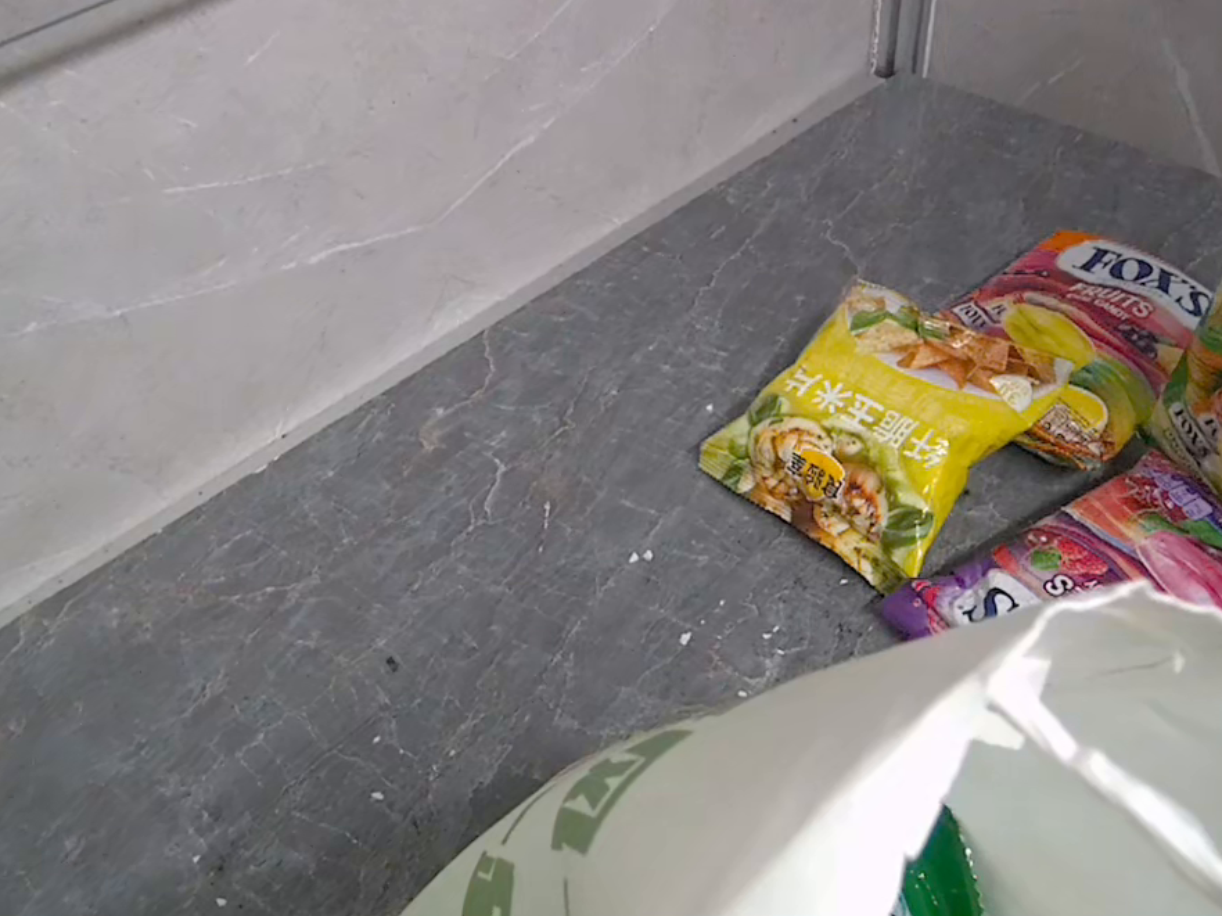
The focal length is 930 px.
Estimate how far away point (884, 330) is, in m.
0.479
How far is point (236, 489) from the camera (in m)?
0.540
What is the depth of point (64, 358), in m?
0.484
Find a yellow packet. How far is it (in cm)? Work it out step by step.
Pixel: (905, 394)
Endpoints: (797, 526), (955, 320)
Size in the image = √((955 - 797)² + (526 - 320)²) = 260 px
True size ≈ 13.4 cm
Depth = focal length × true size / size in the image = 930 × 13.4 / 260 = 47.9 cm
